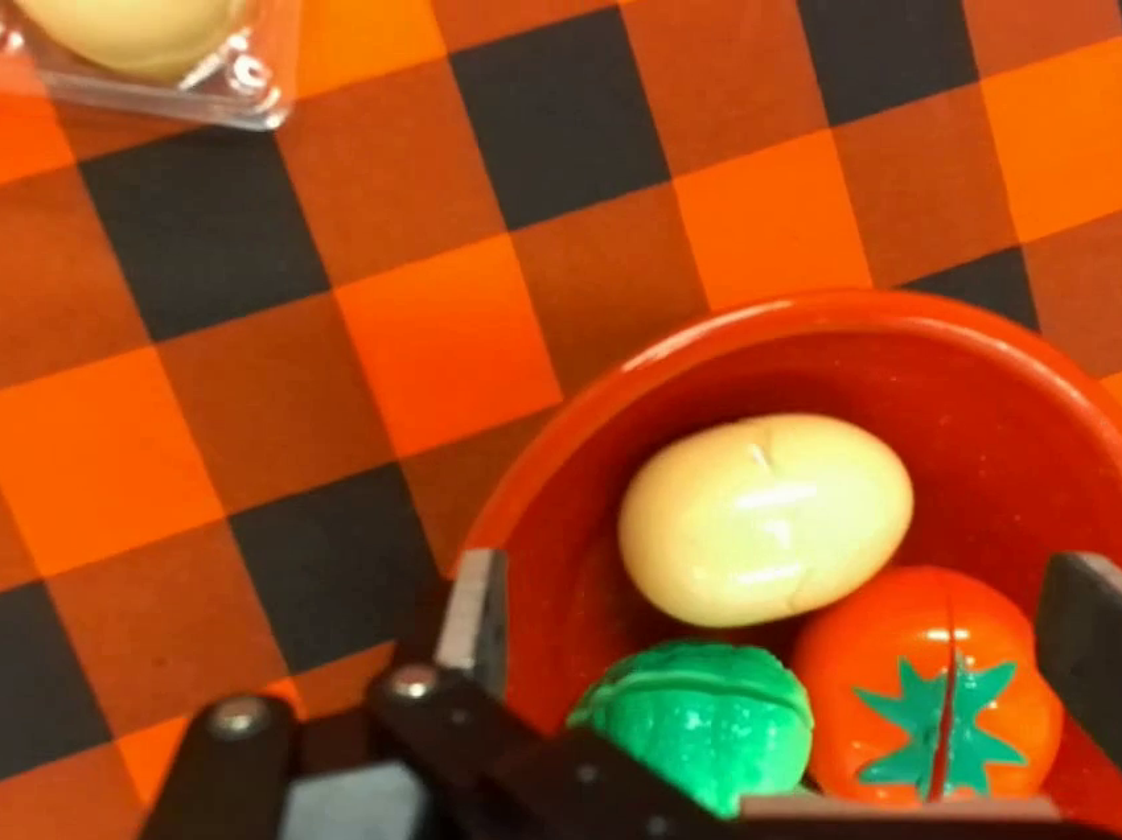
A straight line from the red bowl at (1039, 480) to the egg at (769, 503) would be 6.6 centimetres long.
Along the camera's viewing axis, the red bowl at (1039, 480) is 21.6 centimetres out.
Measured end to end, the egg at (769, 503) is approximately 6.4 centimetres.
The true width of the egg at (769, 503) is 4.3 centimetres.
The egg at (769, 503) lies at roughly 19.9 centimetres from the camera.
